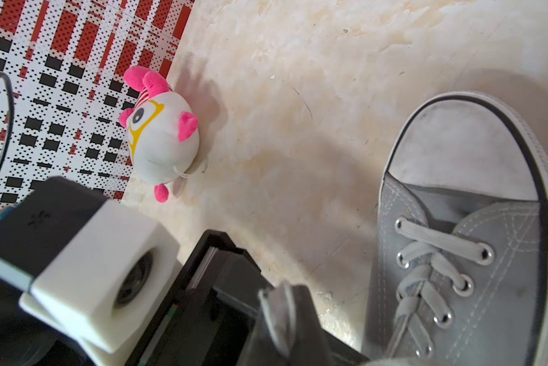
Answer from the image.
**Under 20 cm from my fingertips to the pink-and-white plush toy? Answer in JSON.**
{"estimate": false}

